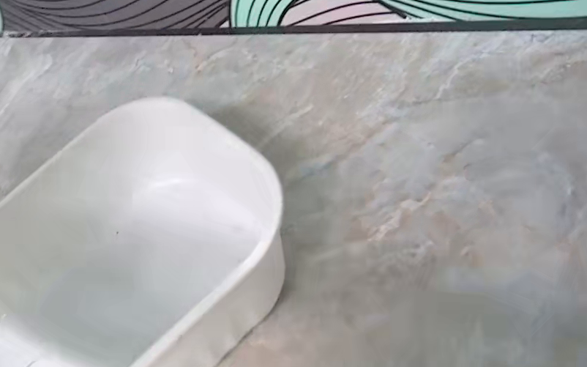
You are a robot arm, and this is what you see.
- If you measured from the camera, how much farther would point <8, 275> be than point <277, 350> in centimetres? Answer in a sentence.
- The depth offset of point <8, 275> relative to point <277, 350> is 5.0 centimetres.
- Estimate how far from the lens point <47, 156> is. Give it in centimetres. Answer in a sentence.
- The estimated depth of point <47, 156> from the camera is 41.0 centimetres.
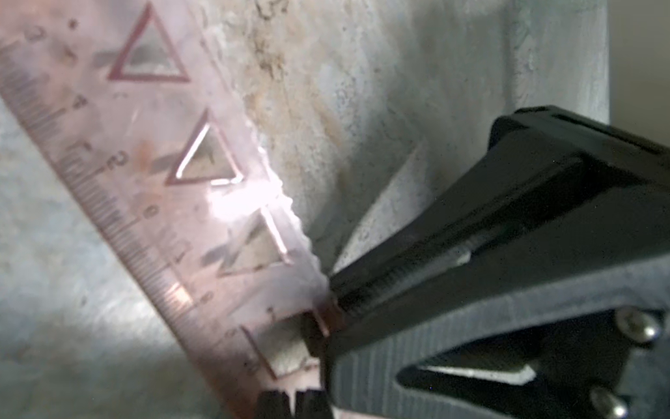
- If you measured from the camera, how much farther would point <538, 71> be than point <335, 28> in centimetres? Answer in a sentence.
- The depth offset of point <538, 71> relative to point <335, 28> is 11.5 centimetres.
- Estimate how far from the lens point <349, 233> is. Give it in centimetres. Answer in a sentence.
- The estimated depth of point <349, 233> from the camera is 12.1 centimetres.
